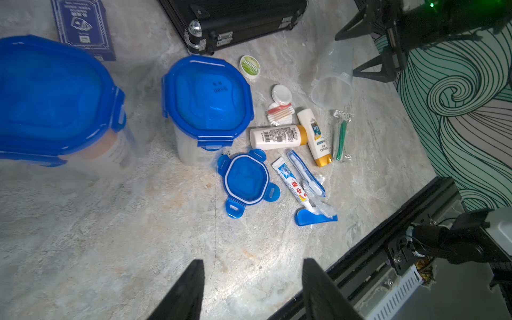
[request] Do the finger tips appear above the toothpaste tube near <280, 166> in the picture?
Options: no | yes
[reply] no
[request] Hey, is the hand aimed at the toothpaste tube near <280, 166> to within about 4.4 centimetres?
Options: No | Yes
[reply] No
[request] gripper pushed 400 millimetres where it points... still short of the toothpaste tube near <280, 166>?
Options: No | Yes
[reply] No
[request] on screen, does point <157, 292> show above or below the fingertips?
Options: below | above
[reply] below
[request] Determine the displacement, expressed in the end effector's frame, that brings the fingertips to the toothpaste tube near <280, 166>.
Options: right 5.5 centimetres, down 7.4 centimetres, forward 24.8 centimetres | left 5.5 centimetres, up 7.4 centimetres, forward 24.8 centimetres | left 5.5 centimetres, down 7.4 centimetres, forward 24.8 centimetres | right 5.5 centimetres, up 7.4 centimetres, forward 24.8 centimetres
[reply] right 5.5 centimetres, down 7.4 centimetres, forward 24.8 centimetres
